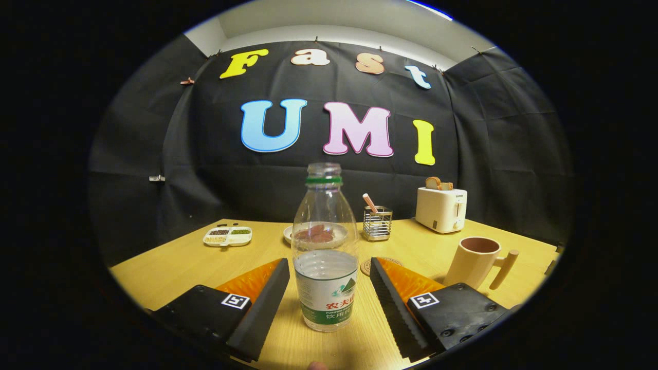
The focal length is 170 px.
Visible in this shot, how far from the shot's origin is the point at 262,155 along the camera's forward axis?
657 millimetres

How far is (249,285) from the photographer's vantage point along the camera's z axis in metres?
0.087

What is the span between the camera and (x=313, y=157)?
2.281 feet

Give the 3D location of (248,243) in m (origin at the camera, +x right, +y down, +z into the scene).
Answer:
(-0.255, 0.174, 0.429)

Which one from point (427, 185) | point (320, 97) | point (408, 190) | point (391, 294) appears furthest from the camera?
point (408, 190)

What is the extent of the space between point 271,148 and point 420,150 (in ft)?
2.467

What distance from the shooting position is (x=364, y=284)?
263mm

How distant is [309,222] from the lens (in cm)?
13.1

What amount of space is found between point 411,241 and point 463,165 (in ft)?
2.763

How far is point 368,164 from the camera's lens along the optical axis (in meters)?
0.746

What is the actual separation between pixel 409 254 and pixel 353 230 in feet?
1.049

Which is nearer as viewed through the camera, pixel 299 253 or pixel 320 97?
pixel 299 253

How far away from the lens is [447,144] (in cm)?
86.2

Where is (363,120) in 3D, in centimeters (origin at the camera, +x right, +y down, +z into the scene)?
(13.6, -38.9, 73.0)

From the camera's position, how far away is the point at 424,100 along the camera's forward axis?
0.815 metres

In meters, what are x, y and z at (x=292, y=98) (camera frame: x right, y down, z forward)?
(-0.201, -0.501, 0.662)

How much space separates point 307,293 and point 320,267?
1.59 inches

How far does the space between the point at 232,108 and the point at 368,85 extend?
0.725m

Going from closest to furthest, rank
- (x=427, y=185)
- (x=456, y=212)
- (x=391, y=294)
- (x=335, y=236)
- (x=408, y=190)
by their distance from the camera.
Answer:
(x=391, y=294), (x=335, y=236), (x=456, y=212), (x=427, y=185), (x=408, y=190)

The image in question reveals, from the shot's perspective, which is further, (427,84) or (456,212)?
(427,84)

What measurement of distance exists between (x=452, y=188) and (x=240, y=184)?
2.841 feet

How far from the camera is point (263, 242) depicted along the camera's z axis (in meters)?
0.449

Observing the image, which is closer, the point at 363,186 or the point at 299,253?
the point at 299,253
